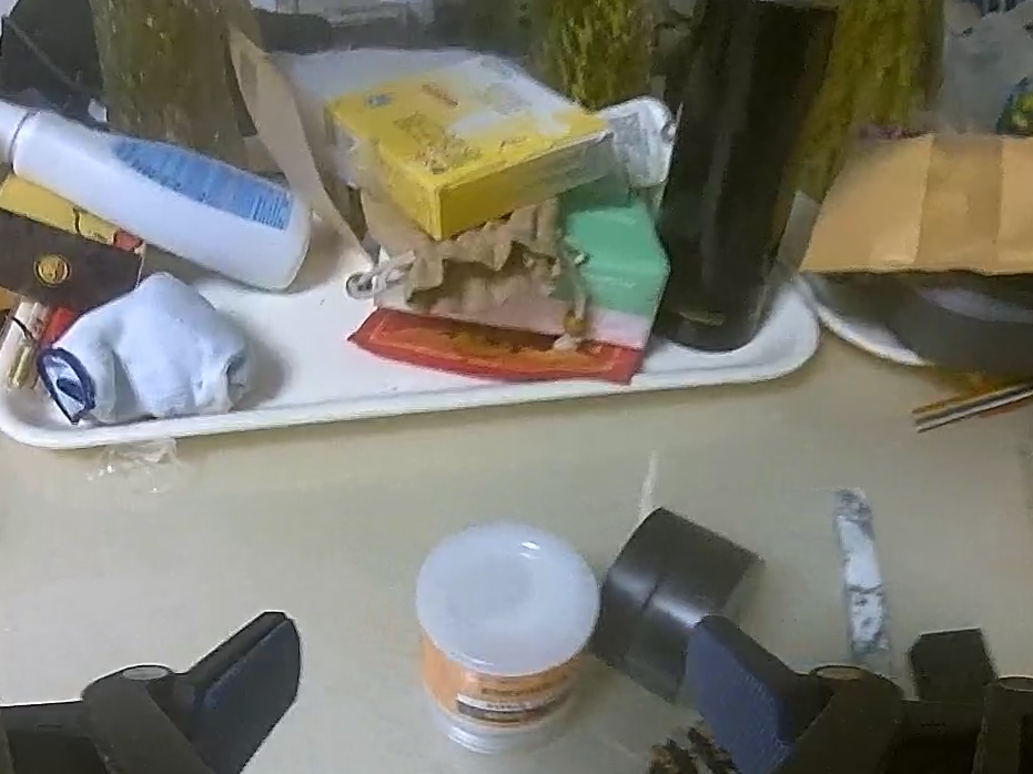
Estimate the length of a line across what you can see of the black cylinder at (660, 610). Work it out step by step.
Actual span: about 5.6 cm
Edges: (622, 672), (710, 531)
Apparent span = sqrt((710 - 622)^2 + (672 - 531)^2) = 166 px
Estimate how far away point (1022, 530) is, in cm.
33.6
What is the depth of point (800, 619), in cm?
30.2
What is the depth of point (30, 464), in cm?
33.9
